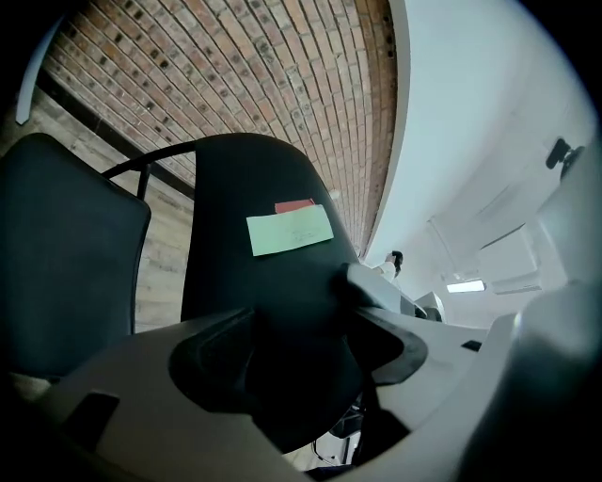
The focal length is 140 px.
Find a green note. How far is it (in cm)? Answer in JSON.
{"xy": [291, 231], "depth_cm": 12.2}
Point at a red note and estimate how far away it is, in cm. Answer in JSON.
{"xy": [294, 204], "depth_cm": 13.9}
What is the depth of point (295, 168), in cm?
17.1
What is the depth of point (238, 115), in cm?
48.6
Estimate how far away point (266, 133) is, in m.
0.601
